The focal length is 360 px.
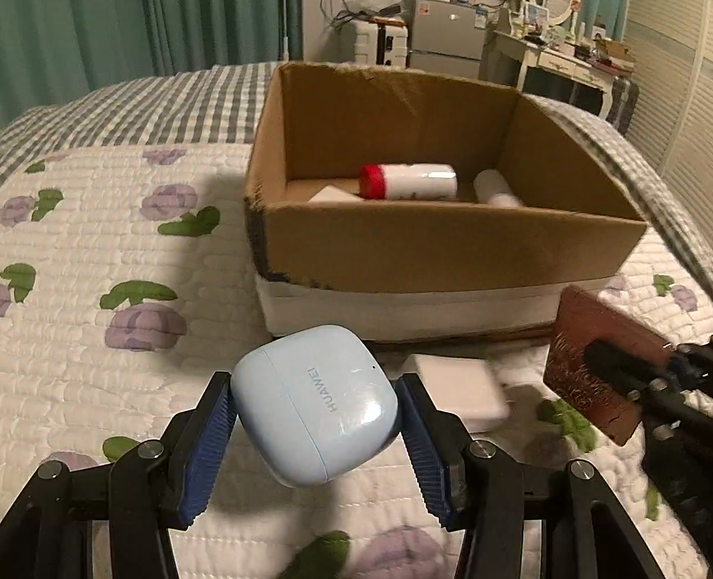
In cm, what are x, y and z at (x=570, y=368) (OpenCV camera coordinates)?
(10.8, 3.9, 15.3)

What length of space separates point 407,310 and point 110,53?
184.7cm

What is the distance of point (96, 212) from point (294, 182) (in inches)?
6.86

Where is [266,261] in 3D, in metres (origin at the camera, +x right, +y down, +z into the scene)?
(-0.035, -0.011, 0.137)

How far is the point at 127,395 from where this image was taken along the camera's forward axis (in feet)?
0.48

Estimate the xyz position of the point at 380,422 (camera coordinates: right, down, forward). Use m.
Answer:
(0.007, 0.037, 0.096)

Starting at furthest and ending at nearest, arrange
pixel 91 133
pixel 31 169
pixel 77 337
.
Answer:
pixel 91 133, pixel 31 169, pixel 77 337

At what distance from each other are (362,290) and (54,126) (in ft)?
1.57

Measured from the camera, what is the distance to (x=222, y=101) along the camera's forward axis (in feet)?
1.17

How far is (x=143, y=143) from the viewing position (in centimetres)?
29.7

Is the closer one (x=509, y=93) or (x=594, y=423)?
(x=594, y=423)

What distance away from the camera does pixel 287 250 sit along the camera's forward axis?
131 millimetres

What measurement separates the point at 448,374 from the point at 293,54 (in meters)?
2.18

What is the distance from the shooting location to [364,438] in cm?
9.2

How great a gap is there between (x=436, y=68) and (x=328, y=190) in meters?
1.74

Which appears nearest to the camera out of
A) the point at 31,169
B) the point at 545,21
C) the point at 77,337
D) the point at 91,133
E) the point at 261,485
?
the point at 261,485

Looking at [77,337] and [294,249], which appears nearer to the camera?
[294,249]

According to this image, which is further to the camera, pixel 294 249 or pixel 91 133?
pixel 91 133

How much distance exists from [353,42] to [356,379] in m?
1.79

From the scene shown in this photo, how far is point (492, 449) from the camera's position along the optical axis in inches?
2.97

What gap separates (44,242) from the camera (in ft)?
0.66

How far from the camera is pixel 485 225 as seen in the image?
133 millimetres

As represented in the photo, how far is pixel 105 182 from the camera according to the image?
25.4cm
